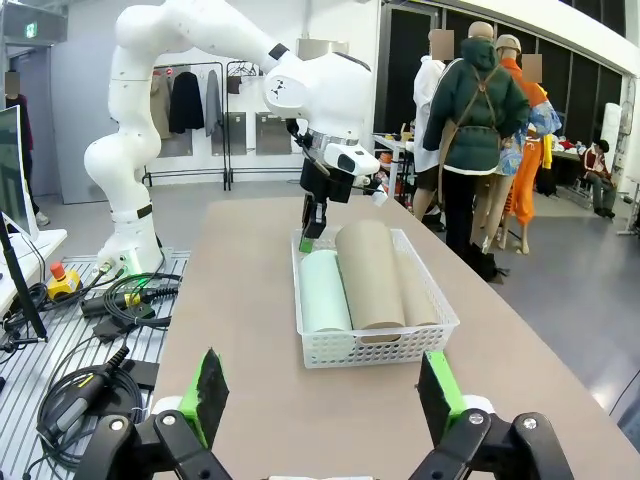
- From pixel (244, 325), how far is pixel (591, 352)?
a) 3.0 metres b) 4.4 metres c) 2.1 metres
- c
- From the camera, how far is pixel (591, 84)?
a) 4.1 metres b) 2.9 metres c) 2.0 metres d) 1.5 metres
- a
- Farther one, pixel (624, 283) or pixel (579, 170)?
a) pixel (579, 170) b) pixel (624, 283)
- a
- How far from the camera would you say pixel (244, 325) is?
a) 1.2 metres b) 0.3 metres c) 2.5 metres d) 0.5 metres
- d
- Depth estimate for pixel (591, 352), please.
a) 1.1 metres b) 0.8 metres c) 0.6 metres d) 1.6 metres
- d
